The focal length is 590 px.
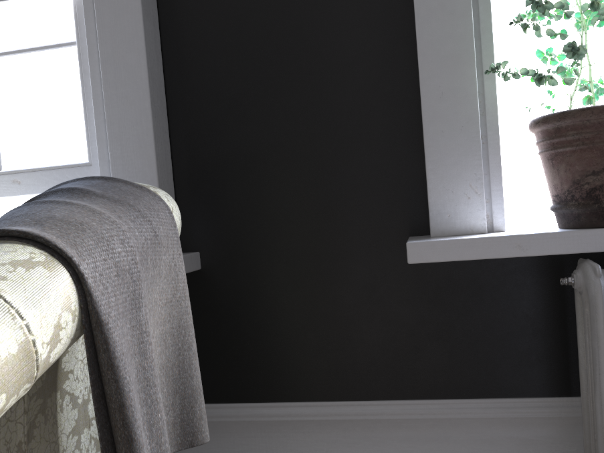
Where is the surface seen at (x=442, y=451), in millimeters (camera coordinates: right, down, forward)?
(496, 794, 2063)

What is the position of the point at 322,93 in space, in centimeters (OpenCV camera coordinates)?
(7, -47, 213)

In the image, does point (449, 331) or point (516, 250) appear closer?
point (516, 250)

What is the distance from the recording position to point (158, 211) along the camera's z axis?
3.86 feet

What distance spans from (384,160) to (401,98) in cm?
22

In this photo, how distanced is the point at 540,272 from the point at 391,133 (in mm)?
697

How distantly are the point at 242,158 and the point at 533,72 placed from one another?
3.36 feet

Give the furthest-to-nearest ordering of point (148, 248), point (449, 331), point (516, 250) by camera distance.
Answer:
1. point (449, 331)
2. point (516, 250)
3. point (148, 248)

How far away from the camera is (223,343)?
2238mm

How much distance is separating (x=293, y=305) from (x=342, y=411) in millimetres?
424

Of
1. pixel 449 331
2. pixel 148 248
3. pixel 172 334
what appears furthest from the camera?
pixel 449 331

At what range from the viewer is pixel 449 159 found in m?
1.91

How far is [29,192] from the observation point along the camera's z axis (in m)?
2.32

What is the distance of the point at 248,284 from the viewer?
2.21 m

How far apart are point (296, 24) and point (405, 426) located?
1486 mm

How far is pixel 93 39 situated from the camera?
2.18 m

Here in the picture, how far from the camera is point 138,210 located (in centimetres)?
111

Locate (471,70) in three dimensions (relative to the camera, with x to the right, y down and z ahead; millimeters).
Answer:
(538, -494, 1884)

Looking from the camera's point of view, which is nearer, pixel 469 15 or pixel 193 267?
pixel 469 15

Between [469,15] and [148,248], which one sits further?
[469,15]

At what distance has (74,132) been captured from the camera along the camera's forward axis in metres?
2.30

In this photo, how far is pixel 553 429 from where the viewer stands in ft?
6.51

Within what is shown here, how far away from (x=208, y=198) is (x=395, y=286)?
2.51 feet
